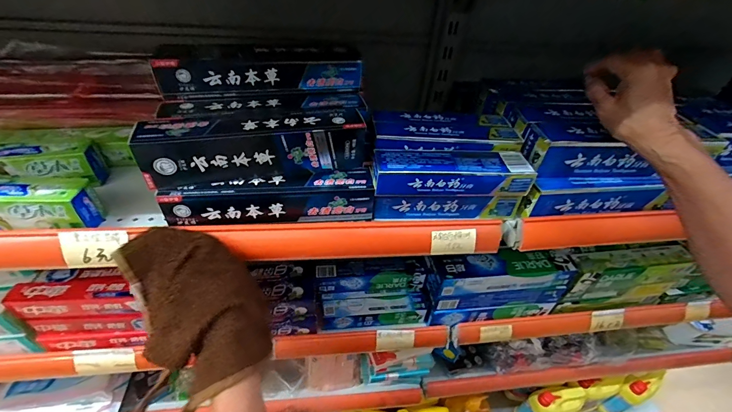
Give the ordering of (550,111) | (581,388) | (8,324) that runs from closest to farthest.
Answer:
(550,111) → (8,324) → (581,388)

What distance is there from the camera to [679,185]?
33.0 cm

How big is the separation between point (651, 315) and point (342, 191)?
2.421 feet

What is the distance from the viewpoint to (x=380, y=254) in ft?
1.35

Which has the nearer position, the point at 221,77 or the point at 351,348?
the point at 221,77

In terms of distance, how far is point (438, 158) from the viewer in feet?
1.27

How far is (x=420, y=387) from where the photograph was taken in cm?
81.4

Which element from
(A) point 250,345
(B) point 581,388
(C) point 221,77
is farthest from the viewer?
(B) point 581,388

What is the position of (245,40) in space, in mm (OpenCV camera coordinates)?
(-204, -279, 561)

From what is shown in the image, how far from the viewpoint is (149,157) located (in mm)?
320

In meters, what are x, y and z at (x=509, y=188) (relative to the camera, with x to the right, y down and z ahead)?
(0.168, -0.020, 0.389)

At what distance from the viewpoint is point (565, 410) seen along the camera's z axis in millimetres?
977

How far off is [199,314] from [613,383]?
4.092 feet

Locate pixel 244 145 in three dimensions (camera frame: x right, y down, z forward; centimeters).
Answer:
(-12.5, -6.2, 34.1)

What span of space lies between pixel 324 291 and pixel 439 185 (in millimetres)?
324

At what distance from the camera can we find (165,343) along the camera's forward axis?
30.7cm

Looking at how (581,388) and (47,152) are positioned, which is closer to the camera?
(47,152)

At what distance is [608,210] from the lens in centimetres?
43.5

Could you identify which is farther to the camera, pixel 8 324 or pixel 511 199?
pixel 8 324

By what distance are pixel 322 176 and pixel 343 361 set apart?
56.7cm

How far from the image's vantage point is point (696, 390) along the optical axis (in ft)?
4.49

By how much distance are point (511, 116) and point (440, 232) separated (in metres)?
0.19

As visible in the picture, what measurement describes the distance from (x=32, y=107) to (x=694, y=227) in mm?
810
